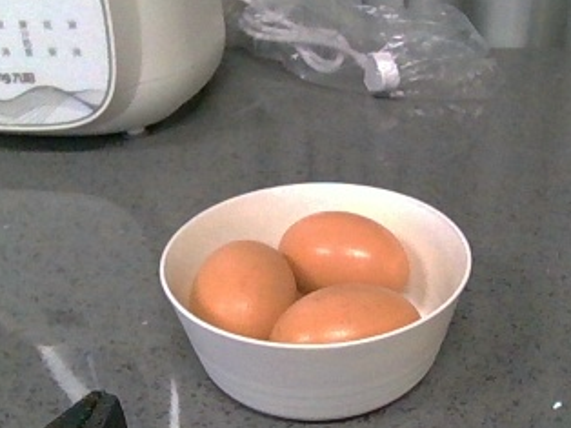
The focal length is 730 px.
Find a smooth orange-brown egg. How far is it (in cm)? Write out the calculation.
Location: (331, 248)
Edges: (282, 251), (406, 251)
Apparent size = 406 − 282 = 124 px
Physical size ≈ 5.2 cm
Depth = focal length × physical size ÷ apparent size = 730 × 5.2 ÷ 124 = 30.6 cm
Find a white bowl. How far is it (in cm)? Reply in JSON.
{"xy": [295, 381], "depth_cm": 24.2}
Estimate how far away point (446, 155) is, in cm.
47.9
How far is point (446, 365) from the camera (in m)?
0.292
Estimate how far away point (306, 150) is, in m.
0.491
